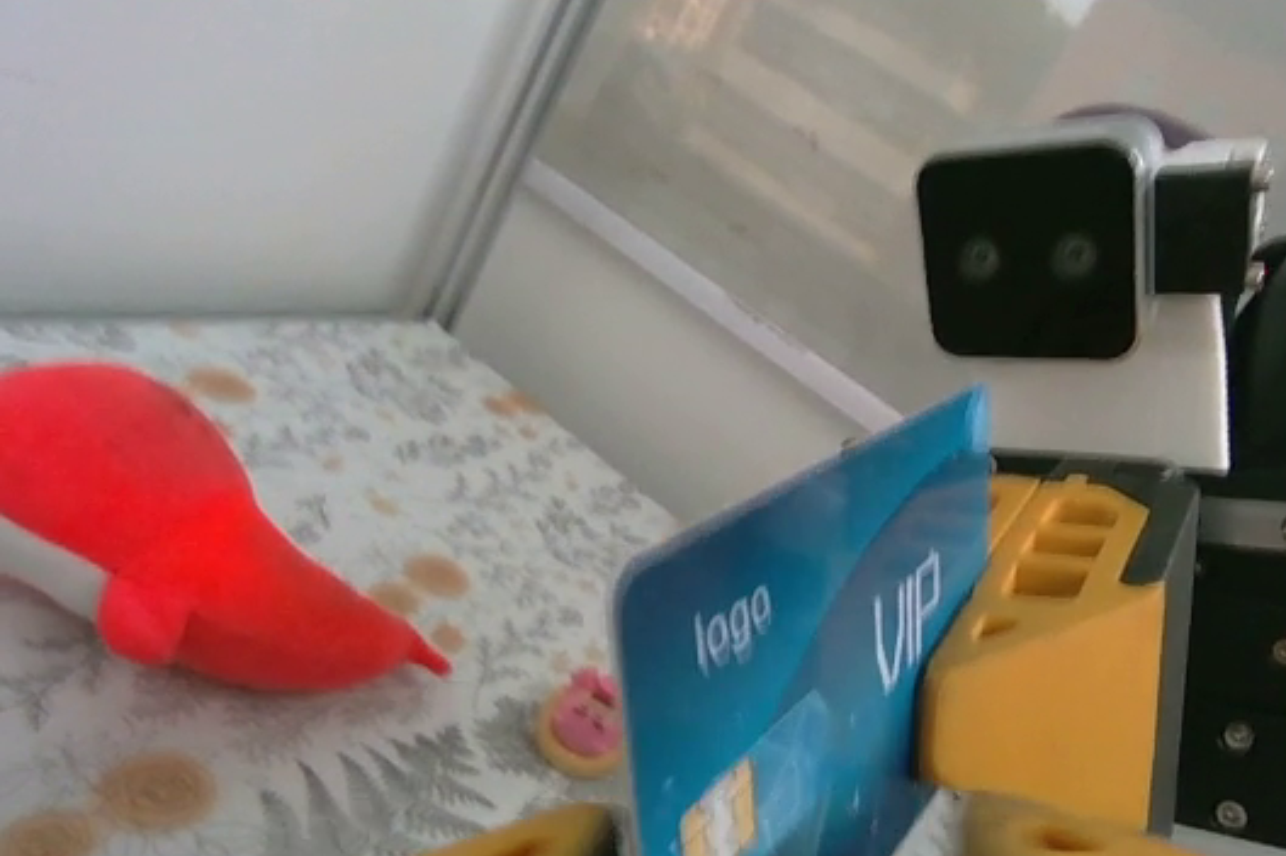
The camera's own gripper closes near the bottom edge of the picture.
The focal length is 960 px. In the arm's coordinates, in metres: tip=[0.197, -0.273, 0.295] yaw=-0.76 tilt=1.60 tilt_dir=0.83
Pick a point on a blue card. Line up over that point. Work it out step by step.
Blue card: pixel (781, 628)
Spot straight below the gripper: (787, 845)
Gap right in the picture ~ -0.011 m
Gap up in the picture ~ 0.002 m
Picture right, in the arm's axes = (cos(yaw), sin(yaw)) = (cos(-0.76), sin(-0.76)) = (0.725, -0.689)
Picture up, in the arm's axes = (-sin(yaw), cos(yaw)) = (0.689, 0.725)
Move = gap right * picture right + gap up * picture up = -0.011 * (0.725, -0.689) + 0.002 * (0.689, 0.725) = (-0.007, 0.009) m
Target = tip + move = (0.197, -0.273) + (-0.007, 0.009) = (0.190, -0.264) m
Length of the move = sqrt((-0.007)**2 + 0.009**2) = 0.011 m
Lined up before moving (within 0.02 m)? 0.011 < 0.02, so yes
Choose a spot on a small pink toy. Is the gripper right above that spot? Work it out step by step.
Small pink toy: pixel (579, 718)
Spot straight below the gripper: (787, 845)
Gap right in the picture ~ 0.019 m, ignoring height (the point only appears left of the landing spot because of the viewpoint)
Gap up in the picture ~ 0.331 m
Picture right, in the arm's axes = (cos(yaw), sin(yaw)) = (cos(-0.76), sin(-0.76)) = (0.725, -0.689)
Picture up, in the arm's axes = (-sin(yaw), cos(yaw)) = (0.689, 0.725)
Move = gap right * picture right + gap up * picture up = 0.019 * (0.725, -0.689) + 0.331 * (0.689, 0.725) = (0.242, 0.227) m
Target = tip + move = (0.197, -0.273) + (0.242, 0.227) = (0.439, -0.046) m
Length of the move = sqrt(0.242**2 + 0.227**2) = 0.332 m
Lined up (within 0.02 m)? 0.332 >= 0.02, so no
